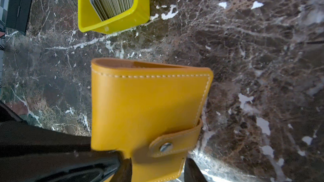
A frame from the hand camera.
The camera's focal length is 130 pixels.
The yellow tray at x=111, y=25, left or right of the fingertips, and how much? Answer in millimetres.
Just about 52 millimetres left.
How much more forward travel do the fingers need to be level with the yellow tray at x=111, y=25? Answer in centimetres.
The yellow tray at x=111, y=25: 11.5 centimetres.
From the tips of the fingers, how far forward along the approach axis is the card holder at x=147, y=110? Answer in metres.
Roughly 0.009 metres.
